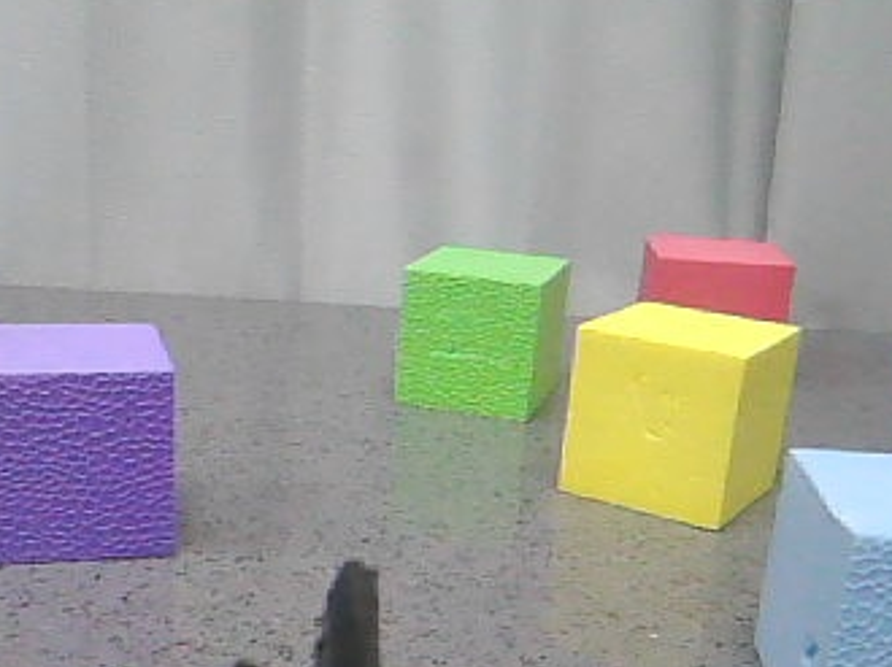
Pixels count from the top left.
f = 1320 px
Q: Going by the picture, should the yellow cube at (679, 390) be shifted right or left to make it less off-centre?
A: left
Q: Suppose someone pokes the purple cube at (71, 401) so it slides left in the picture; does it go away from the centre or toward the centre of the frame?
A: away from the centre
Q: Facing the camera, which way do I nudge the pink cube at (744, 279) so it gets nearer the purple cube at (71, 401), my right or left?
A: right
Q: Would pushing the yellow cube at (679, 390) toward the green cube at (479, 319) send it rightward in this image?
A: no
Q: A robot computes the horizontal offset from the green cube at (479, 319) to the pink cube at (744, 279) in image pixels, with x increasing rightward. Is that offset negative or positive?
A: positive
